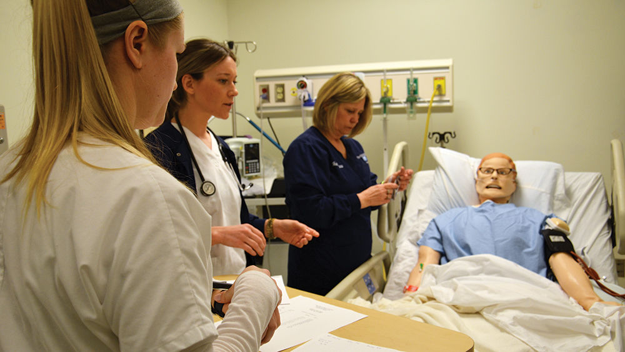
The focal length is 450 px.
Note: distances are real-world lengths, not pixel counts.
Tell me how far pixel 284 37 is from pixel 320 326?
3.25m

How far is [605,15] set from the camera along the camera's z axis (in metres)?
3.28

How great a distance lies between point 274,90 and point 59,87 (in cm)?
284

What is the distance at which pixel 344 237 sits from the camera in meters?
2.25

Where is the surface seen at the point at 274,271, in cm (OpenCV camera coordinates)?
(-28, 70, 334)

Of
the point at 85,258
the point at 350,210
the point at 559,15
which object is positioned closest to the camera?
the point at 85,258

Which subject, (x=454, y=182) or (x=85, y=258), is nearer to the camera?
(x=85, y=258)

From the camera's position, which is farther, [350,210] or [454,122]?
[454,122]

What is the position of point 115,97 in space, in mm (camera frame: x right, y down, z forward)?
(-267, -106, 614)

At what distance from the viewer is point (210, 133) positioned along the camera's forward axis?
1.74 metres

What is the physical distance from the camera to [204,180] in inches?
60.3

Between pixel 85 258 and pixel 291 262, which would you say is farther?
pixel 291 262

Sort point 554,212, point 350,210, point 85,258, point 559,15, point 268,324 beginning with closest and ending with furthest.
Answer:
point 85,258 < point 268,324 < point 350,210 < point 554,212 < point 559,15

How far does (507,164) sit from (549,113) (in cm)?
94

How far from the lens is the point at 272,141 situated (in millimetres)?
3297

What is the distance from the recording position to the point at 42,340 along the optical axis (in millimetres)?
542

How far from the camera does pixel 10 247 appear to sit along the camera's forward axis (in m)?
0.55

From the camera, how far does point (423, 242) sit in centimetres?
255

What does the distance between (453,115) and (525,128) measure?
546mm

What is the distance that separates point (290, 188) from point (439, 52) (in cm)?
210

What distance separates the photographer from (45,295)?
53 cm

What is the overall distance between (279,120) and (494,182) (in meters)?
1.92

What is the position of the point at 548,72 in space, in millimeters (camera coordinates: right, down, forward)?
(1779, -782, 3428)
